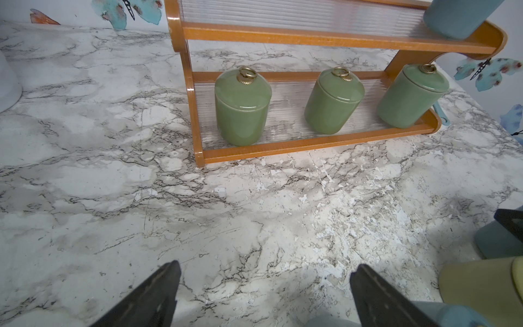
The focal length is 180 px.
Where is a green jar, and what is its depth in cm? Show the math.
Location: (242, 89)
Opposite edges: (215, 106), (268, 106)
Size in pixels = 268 - 215 = 53 px
Physical size ~ 6.7 cm
Distance from the camera = focal length * physical size / size in pixels = 180 * 6.7 / 53 = 22.8 cm
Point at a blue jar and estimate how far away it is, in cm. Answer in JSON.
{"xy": [453, 18], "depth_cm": 26.3}
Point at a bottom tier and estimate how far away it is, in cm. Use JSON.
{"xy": [287, 135], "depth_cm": 33.1}
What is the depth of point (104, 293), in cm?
18.7
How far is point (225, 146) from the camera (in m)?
0.292
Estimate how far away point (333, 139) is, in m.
0.320
